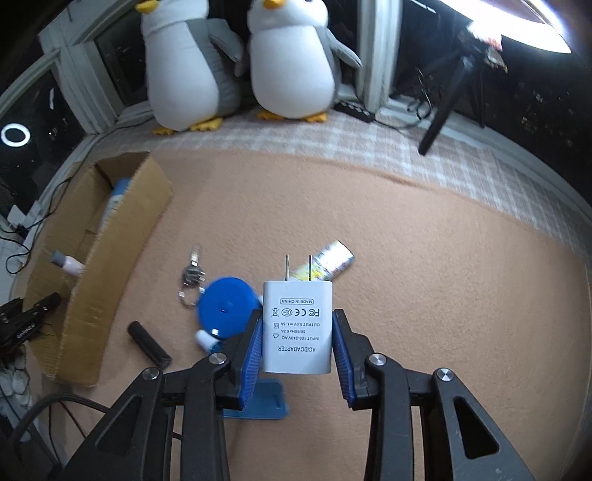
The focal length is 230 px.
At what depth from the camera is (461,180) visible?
0.231 m

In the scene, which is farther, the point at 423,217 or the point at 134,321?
the point at 423,217

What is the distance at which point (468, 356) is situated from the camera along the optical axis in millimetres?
144

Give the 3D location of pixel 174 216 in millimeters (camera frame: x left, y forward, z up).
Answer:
(137, 228, 46)

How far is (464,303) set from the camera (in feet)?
0.538

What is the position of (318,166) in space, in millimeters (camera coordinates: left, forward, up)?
(-24, 243, 103)

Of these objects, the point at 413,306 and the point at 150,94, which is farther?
the point at 150,94

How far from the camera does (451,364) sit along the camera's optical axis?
143 millimetres

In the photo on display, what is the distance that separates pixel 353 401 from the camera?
0.206 feet

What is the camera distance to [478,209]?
0.677ft

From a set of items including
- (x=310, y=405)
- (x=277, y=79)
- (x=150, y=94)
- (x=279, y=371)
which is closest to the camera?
(x=279, y=371)

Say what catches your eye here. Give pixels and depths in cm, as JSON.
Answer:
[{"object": "blue round lid", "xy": [225, 306], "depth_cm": 16.7}, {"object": "printed packet", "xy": [329, 262], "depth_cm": 18.1}, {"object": "white adapter", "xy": [296, 325], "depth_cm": 10.4}, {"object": "black cylinder", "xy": [148, 344], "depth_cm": 15.5}]

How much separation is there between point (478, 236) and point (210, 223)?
28.7cm

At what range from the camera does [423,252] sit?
0.621 ft

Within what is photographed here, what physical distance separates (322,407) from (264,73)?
0.366 meters

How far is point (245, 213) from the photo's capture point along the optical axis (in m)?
0.221

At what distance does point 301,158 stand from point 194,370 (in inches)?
9.59

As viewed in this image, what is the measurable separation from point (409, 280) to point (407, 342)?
2.09 inches
